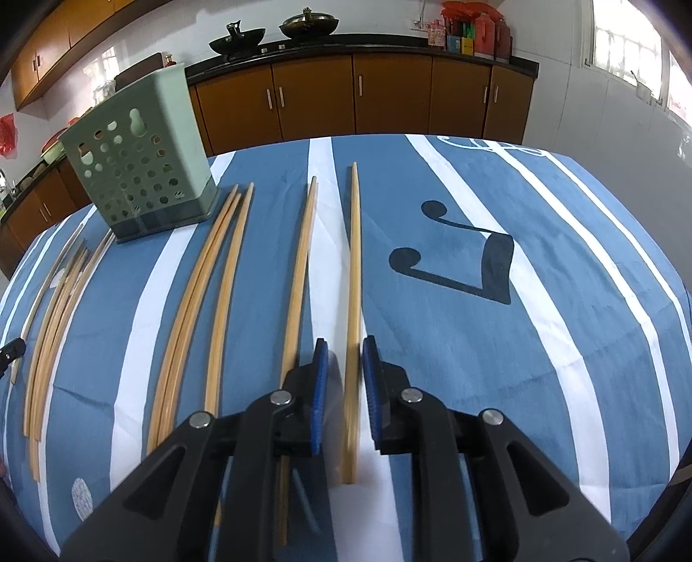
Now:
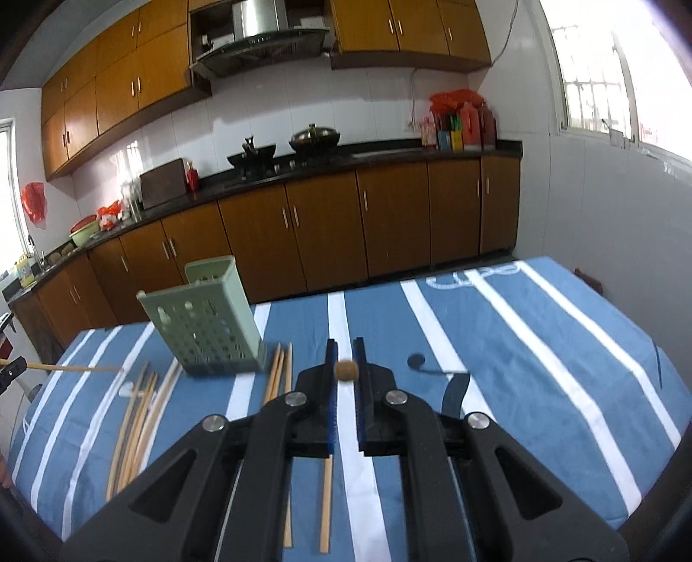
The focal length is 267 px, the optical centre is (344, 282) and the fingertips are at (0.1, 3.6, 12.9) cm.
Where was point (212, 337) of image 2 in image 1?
[141, 172]
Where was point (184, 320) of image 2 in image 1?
[106, 152]
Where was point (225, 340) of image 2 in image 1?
[158, 173]
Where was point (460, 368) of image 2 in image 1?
[498, 229]
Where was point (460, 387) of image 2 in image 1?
[503, 253]
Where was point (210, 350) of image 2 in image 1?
[140, 194]
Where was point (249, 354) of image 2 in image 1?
[190, 192]
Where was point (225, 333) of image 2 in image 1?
[158, 162]
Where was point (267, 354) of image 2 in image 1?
[218, 198]
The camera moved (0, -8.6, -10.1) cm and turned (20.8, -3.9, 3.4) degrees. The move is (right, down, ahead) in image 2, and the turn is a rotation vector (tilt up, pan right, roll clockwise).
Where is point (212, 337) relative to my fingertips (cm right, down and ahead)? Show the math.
Match in image 1: (141, 172)
Lens distortion: too large to triangulate
Estimated depth ≈ 29.2 cm
Right of the camera ≈ -16.2 cm
Down from the camera ≈ 6.8 cm
From the fingertips = (right, down, depth) − fingertips = (-16.2, 6.8, 29.2) − (0.1, 3.6, 12.9) = (-16.3, 3.2, 16.3) cm
Between the fingers? no
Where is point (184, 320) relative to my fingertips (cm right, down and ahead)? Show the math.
Match in image 1: (106, 152)
Lens distortion: too large to triangulate
Estimated depth ≈ 27.4 cm
Right of the camera ≈ -19.2 cm
Down from the camera ≈ 4.6 cm
From the fingertips = (right, down, depth) − fingertips = (-19.2, 4.6, 27.4) − (0.1, 3.6, 12.9) = (-19.3, 1.0, 14.5) cm
Between the fingers? no
